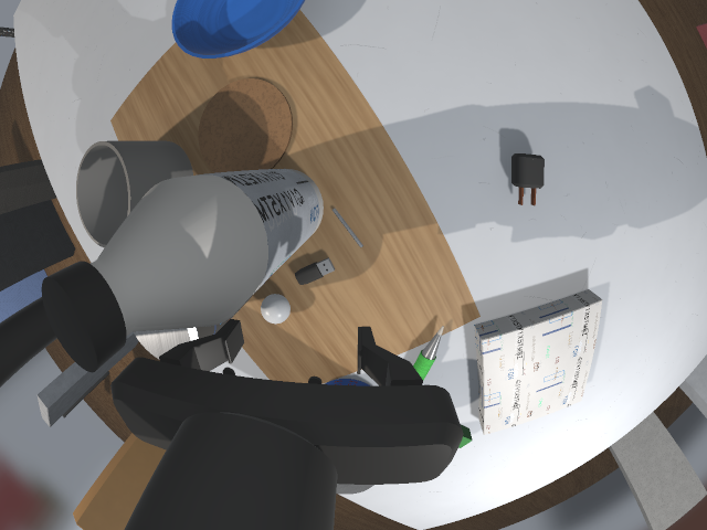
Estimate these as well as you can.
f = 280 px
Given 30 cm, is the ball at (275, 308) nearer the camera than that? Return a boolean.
True

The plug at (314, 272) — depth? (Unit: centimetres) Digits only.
24.3

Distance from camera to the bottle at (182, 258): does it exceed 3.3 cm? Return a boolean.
True

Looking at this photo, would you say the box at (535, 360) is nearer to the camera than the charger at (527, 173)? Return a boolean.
False

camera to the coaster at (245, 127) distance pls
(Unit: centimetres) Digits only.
21.2

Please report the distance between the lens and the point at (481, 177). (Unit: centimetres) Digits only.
21.1

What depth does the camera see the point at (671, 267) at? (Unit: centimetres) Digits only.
20.4

